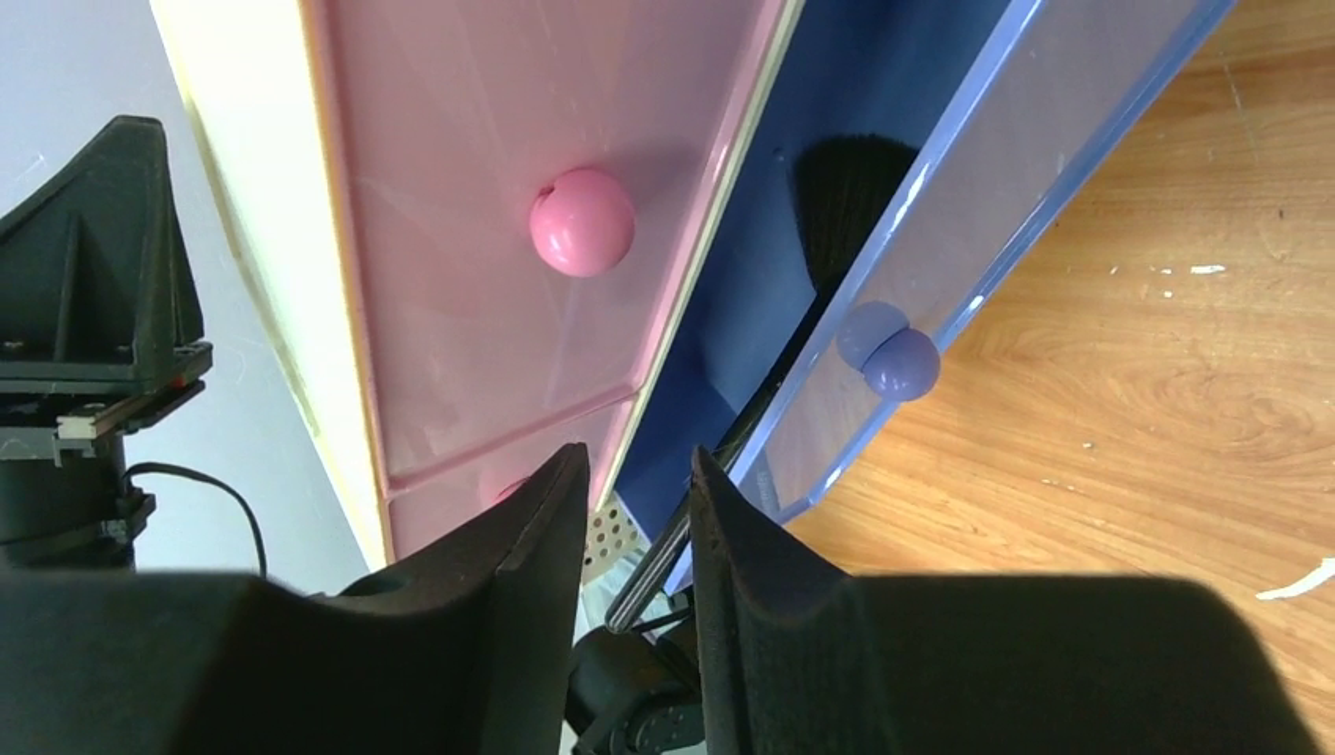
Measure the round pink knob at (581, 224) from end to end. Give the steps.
Physical size ~ 1.8 cm
Edge pixels: (546, 261), (620, 186)
Size in the image = sqrt((620 - 546)**2 + (261 - 186)**2) = 105 px
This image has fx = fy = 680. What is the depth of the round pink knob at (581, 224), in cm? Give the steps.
Depth = focal length * physical size / size in the image = 680 * 1.8 / 105 = 11.7 cm
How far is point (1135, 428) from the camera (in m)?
0.246
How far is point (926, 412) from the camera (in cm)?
32.0
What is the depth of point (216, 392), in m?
0.547
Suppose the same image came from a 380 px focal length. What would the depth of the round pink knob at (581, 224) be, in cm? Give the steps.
Depth = focal length * physical size / size in the image = 380 * 1.8 / 105 = 6.5 cm
